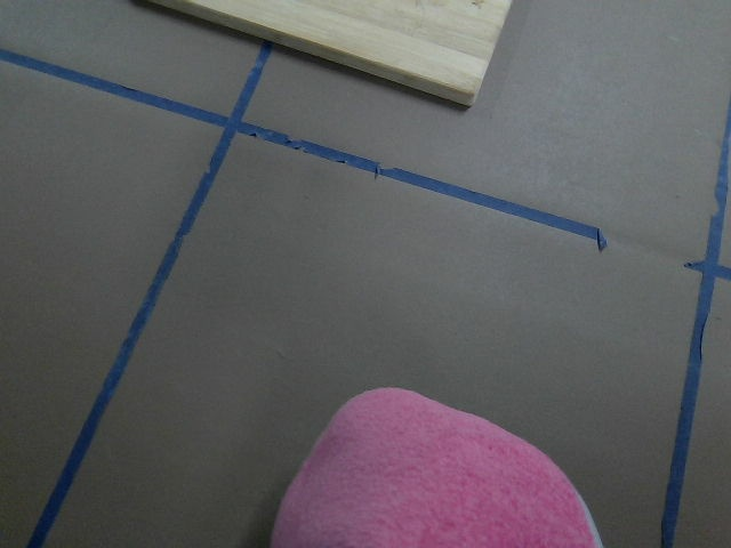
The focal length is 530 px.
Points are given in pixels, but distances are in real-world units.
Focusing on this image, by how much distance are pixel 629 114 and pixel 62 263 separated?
456 millimetres

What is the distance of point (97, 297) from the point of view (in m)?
0.385

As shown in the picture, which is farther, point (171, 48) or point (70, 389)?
point (171, 48)

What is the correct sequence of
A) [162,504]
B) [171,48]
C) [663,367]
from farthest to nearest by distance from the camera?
1. [171,48]
2. [663,367]
3. [162,504]

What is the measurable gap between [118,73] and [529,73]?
13.26 inches

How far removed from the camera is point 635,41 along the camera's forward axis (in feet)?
1.454

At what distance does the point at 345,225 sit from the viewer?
400mm

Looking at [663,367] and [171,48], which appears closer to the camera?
[663,367]

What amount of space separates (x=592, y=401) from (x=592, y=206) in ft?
0.481

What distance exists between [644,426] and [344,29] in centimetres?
37.6

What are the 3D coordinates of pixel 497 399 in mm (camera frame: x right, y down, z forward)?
(91, 89, 370)

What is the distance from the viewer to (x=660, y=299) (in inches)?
15.29

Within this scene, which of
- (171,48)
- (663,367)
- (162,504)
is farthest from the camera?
(171,48)

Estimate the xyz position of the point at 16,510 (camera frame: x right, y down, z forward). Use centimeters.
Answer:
(-23.4, 15.9, 35.0)

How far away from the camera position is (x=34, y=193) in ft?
1.328

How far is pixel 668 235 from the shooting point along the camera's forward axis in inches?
15.77

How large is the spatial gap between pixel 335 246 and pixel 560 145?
196 mm

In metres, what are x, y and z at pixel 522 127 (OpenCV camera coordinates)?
(0.124, -0.116, 0.422)

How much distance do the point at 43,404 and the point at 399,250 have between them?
273 millimetres

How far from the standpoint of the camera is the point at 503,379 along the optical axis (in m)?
0.374

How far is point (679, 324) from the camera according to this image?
0.384m

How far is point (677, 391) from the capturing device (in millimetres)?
373
